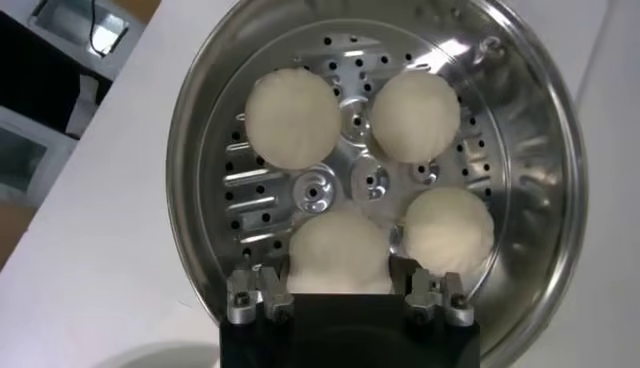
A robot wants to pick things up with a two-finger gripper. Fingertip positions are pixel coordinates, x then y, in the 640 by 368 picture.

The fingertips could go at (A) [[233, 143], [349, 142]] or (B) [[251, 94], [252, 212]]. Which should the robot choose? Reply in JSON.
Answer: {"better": "A", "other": "finger_hits_object"}

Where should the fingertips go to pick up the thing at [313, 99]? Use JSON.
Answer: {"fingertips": [[236, 114], [343, 128]]}

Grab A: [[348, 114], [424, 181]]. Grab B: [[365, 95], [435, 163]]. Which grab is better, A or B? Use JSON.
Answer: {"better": "B", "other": "slips"}

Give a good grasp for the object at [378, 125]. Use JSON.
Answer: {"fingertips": [[384, 74], [436, 166]]}

